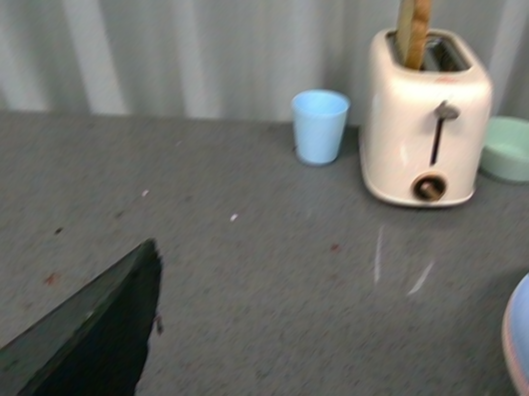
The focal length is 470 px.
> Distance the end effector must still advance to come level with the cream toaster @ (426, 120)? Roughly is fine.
38 centimetres
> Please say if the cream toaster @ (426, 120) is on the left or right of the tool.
Right
